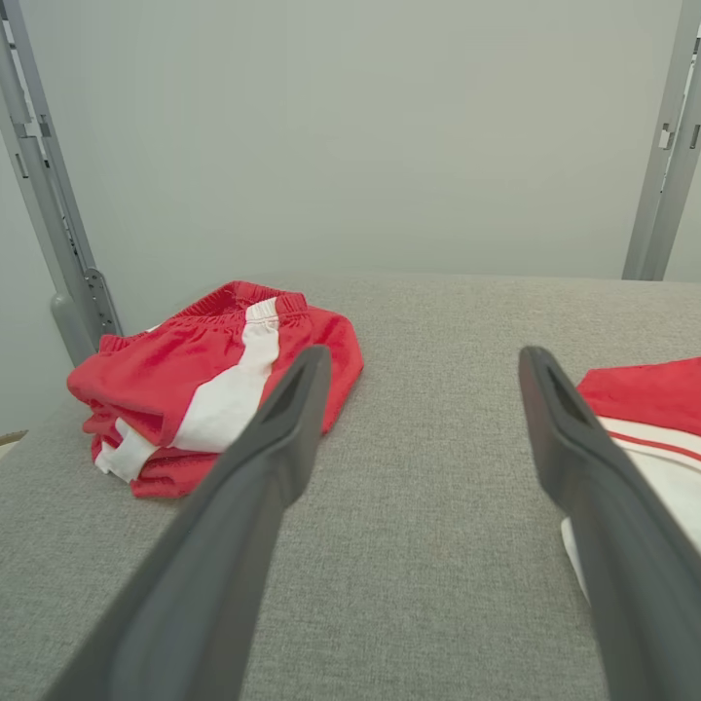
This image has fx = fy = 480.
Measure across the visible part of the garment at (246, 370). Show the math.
Physical span: about 18.2 cm
Opposite edges: (94, 436), (351, 326)
Apparent span = sqrt((351 - 94)^2 + (436 - 326)^2) = 280 px
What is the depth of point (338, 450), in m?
0.281
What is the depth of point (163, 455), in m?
0.247
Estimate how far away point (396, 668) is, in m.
0.190
